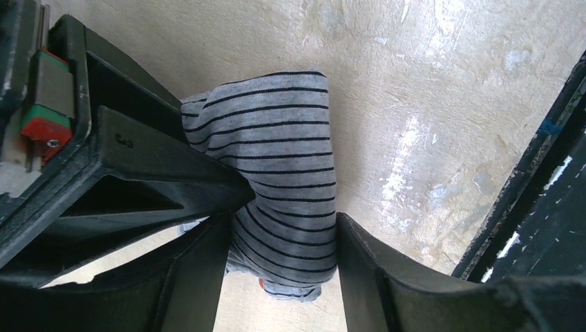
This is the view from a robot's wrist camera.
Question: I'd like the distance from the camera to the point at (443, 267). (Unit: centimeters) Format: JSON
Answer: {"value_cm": 17.7}

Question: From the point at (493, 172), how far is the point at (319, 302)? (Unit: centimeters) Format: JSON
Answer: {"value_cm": 13.3}

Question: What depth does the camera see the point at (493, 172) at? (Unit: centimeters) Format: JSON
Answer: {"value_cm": 14.7}

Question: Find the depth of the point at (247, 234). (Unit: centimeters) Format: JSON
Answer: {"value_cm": 13.4}

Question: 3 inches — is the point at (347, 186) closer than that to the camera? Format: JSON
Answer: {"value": false}

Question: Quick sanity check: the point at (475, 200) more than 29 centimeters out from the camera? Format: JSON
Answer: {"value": false}

